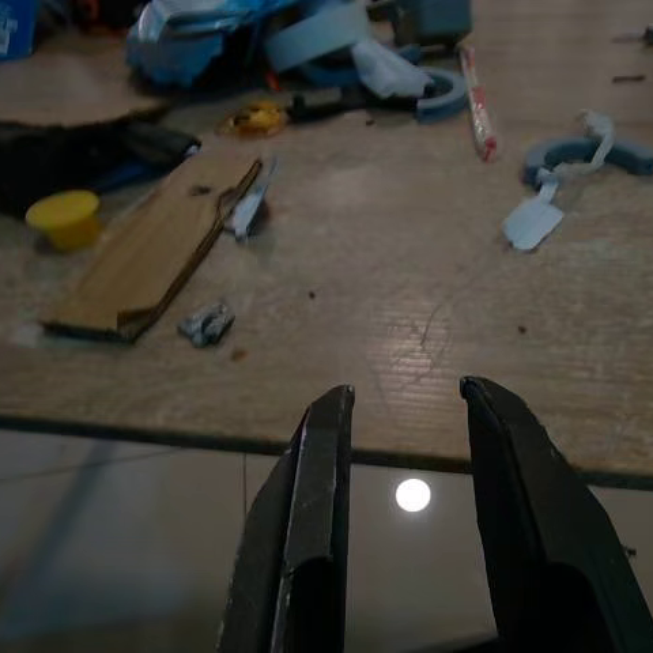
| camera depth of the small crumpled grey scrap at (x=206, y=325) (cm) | 20.0 |
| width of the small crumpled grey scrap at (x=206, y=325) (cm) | 1.9 |
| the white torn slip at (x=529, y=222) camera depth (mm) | 240 |
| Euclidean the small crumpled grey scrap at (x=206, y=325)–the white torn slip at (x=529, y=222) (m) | 0.142 |
